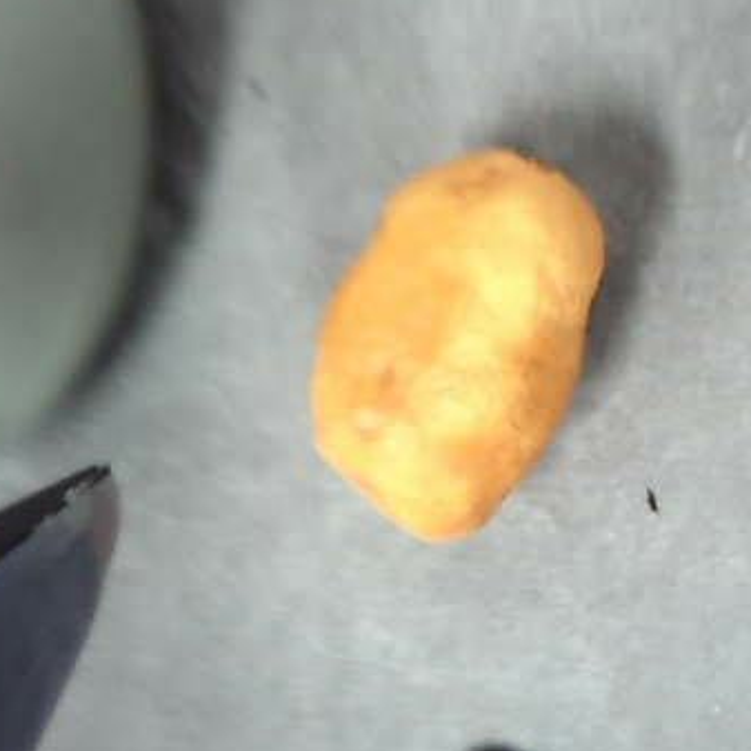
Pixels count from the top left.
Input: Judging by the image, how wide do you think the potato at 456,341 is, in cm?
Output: 6.0 centimetres
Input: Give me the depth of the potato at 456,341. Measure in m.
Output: 0.215 metres
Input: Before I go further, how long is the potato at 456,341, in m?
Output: 0.085 metres
